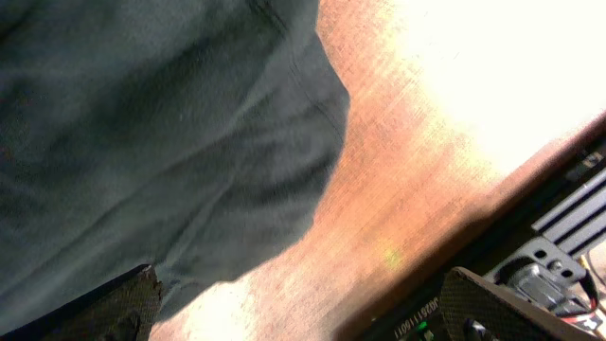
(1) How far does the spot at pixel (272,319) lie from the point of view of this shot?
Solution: I'd say 0.239 m.
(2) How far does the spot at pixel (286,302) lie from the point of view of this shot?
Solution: I'd say 0.230 m.
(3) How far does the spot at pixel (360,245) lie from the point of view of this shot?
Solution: I'd say 0.209 m.
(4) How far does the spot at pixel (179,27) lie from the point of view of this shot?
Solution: I'd say 0.126 m.
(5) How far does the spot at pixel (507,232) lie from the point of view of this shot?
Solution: I'd say 0.203 m.
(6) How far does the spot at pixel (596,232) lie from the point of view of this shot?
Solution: I'd say 0.196 m.
